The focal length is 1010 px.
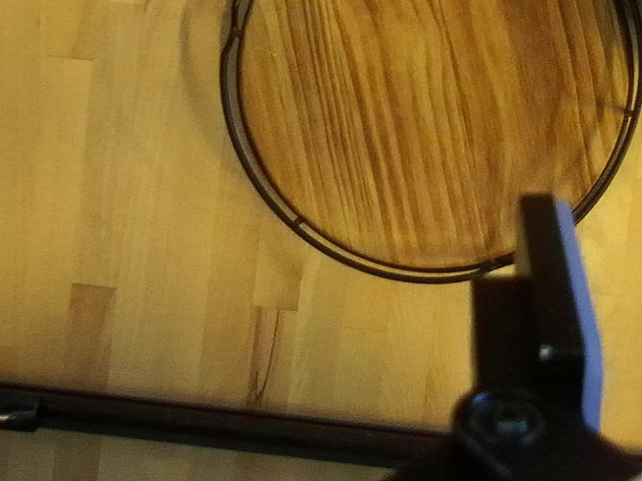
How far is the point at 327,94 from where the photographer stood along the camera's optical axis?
23.09 inches

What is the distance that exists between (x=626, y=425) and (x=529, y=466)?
54.9 centimetres

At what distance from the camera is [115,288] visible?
25.35 inches

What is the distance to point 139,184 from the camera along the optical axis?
0.634 m

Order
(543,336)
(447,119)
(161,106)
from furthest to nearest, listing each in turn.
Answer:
(161,106) > (447,119) > (543,336)

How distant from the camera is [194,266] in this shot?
63.6 cm

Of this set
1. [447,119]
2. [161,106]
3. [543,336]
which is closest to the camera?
[543,336]

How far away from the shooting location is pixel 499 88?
0.573 metres

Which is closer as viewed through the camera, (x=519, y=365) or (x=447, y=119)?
(x=519, y=365)

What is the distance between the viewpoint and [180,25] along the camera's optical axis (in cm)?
61.8

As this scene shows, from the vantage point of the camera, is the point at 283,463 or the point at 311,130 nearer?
the point at 311,130

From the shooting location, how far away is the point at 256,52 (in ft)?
1.932

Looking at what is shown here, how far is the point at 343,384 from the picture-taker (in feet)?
2.078

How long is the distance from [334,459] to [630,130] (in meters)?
0.265

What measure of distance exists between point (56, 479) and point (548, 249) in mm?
591

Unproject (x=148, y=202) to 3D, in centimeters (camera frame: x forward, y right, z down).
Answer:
(63.4, -10.5, -2.4)

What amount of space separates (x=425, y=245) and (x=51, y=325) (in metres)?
0.241

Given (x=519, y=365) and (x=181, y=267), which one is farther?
(x=181, y=267)

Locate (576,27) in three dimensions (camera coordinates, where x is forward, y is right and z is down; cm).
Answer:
(56.2, 14.8, -12.4)

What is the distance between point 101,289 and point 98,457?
0.349 feet

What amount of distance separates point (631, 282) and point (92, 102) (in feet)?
1.147

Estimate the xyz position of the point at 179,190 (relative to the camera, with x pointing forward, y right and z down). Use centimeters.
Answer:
(63.1, -8.6, -3.2)

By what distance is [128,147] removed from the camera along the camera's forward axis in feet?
2.072
